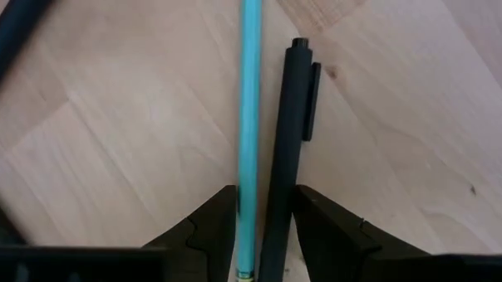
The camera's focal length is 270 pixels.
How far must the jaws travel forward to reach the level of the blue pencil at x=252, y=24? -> Approximately 11 mm.
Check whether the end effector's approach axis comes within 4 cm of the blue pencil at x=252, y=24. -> No.
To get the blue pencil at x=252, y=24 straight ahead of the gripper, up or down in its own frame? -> Up.
